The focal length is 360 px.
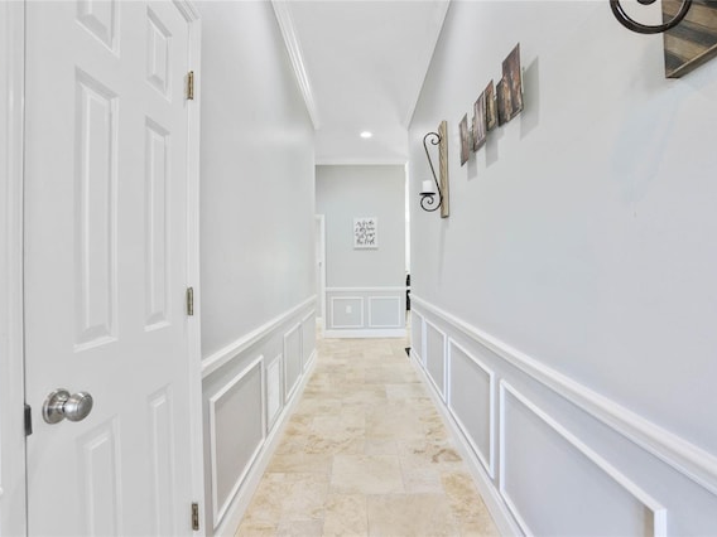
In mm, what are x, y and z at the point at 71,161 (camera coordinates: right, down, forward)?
(-611, -227, 785)

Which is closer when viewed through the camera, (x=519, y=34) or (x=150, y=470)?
(x=150, y=470)

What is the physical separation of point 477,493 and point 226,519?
1.21 m

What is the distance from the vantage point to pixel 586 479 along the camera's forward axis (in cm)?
101

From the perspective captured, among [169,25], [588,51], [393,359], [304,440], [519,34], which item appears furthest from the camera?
[393,359]

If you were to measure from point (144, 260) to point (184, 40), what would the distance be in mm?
778

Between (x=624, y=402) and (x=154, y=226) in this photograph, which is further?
(x=154, y=226)

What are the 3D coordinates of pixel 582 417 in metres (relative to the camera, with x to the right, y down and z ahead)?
(0.63, 0.42, 1.00)

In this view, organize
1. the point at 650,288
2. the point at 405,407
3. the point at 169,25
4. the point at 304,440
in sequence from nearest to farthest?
the point at 650,288, the point at 169,25, the point at 304,440, the point at 405,407

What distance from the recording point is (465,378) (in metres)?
2.13

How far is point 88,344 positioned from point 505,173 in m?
1.53

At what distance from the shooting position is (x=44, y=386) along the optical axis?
72cm

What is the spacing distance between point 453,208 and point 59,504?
221cm

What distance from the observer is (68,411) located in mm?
748

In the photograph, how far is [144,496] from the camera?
1024 millimetres

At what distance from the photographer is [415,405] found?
9.91ft

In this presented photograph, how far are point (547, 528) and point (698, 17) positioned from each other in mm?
1459

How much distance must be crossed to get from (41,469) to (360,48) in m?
3.21

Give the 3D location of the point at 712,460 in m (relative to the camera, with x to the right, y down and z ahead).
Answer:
(0.62, 0.34, 0.62)

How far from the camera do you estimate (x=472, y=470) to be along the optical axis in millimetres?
1976

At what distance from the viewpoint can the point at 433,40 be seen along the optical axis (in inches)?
111

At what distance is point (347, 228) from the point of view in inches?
235

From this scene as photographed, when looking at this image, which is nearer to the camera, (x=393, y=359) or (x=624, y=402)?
(x=624, y=402)
